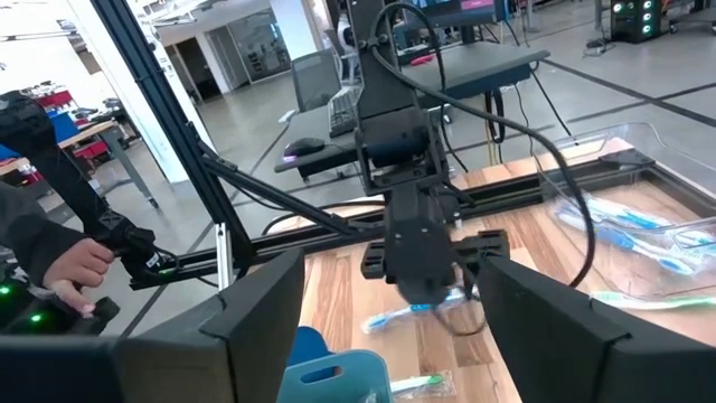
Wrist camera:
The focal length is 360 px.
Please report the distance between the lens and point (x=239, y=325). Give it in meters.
0.063 meters
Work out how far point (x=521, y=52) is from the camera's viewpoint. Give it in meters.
1.017 meters
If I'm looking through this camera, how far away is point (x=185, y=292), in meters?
2.356 meters
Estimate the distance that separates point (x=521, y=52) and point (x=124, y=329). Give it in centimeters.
254.2 centimeters
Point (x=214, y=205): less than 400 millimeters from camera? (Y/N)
N
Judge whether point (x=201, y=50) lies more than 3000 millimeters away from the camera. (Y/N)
Y
